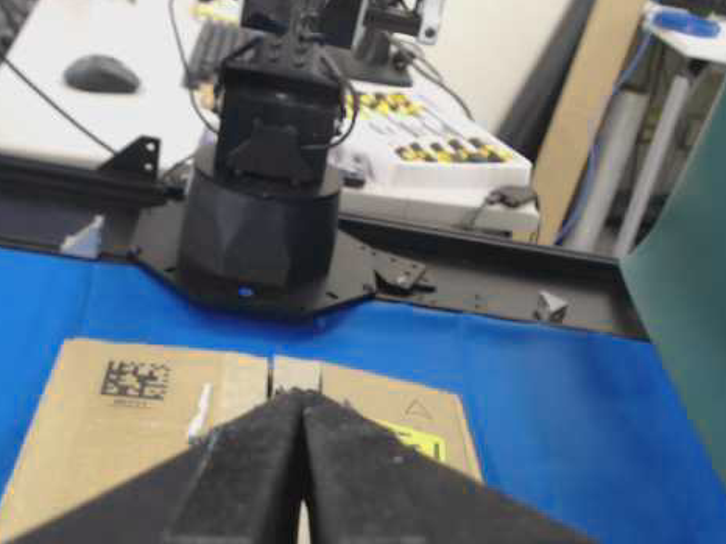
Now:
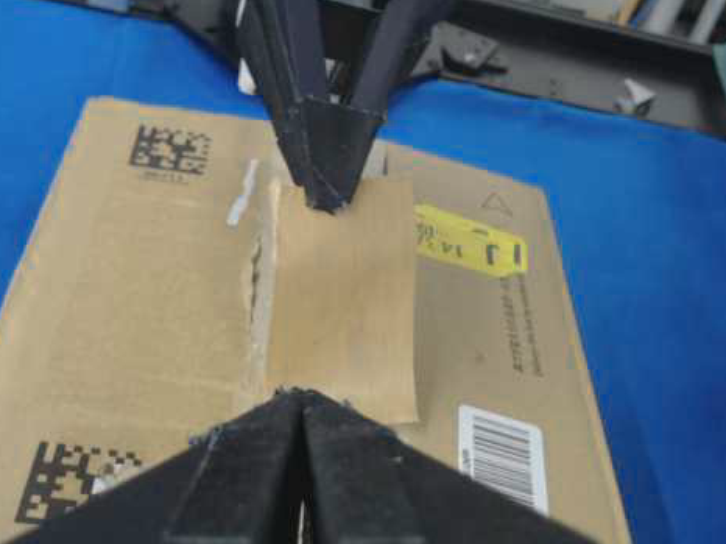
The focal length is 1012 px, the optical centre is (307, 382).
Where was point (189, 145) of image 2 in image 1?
[151, 375]
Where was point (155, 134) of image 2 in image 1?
[122, 368]
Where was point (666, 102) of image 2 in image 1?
[580, 308]
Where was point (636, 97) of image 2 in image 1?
[551, 306]
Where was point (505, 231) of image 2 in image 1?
[426, 432]
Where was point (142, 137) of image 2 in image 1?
[111, 371]
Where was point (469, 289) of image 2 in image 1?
hidden
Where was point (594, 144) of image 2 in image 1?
[515, 349]
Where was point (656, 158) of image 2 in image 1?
[572, 358]
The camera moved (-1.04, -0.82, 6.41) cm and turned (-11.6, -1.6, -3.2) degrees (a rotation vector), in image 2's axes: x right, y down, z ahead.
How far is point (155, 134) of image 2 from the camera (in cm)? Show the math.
In image 1: (122, 368)
Lens distortion: small
Without the rotation = (122, 368) rotated by (11.6, 1.6, 3.2) degrees = (154, 150)
Parallax in y = 150 − 134 = 16 px
Pixels from centre = 150 − 382 = -232 px
Depth = (focal length × move down − pixels from centre × move ahead) / parallax = (1012 × (-0.82) − (-232) × 6.41) / 16 = (-829.84 − (-1487.12)) / 16 = 657.28 / 16 = 41.1 cm
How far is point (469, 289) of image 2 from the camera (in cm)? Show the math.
In image 1: hidden, so can't triangulate
Depth ≈ 38.9 cm
